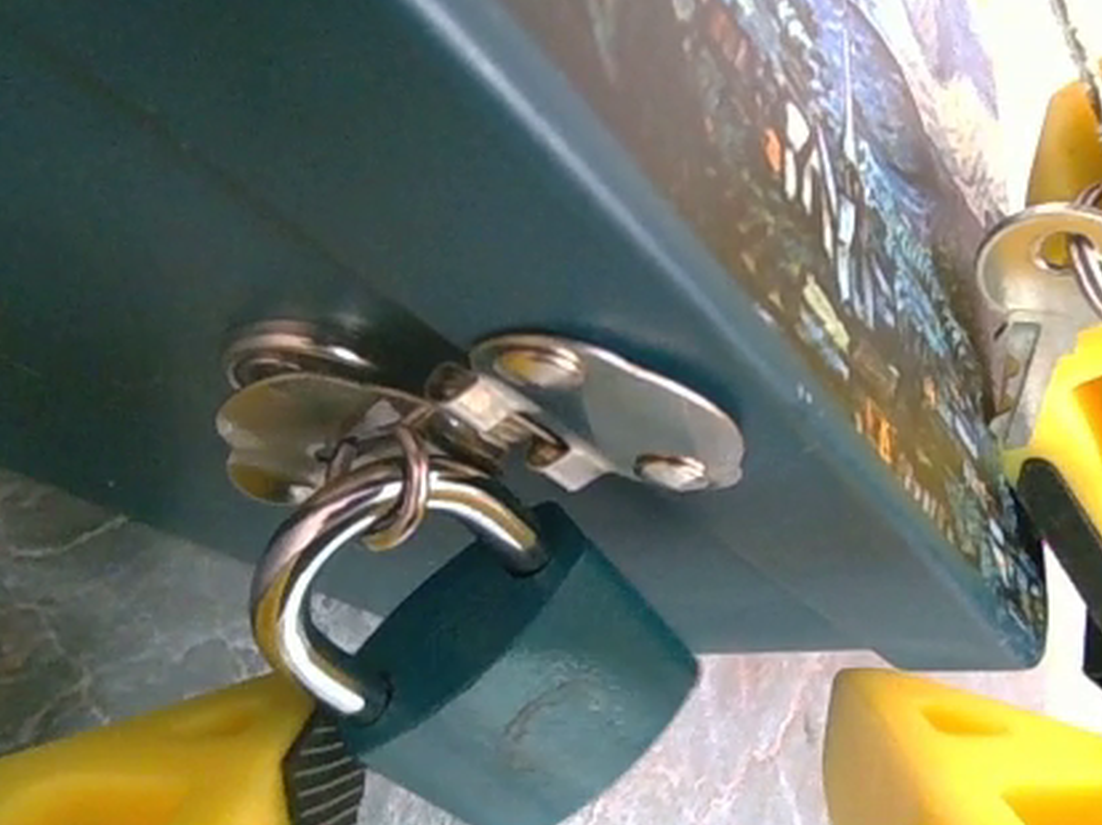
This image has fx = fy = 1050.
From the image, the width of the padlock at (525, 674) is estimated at 0.024 m.
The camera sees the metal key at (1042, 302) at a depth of 0.101 m.
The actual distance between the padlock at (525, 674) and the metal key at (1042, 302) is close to 0.061 m.
